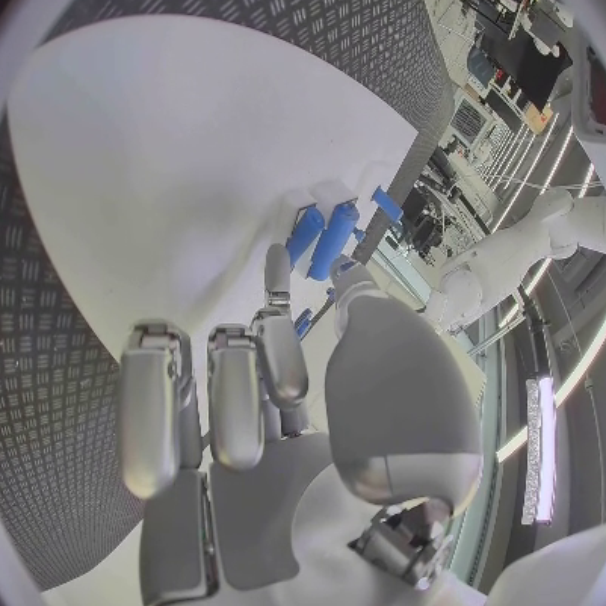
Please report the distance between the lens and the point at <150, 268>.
76mm
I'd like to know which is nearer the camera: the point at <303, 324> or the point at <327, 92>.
The point at <327, 92>
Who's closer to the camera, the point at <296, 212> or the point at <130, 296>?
The point at <130, 296>
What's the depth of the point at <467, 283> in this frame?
312mm
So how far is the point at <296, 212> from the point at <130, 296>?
102mm
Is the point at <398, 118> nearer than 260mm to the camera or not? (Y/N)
Y
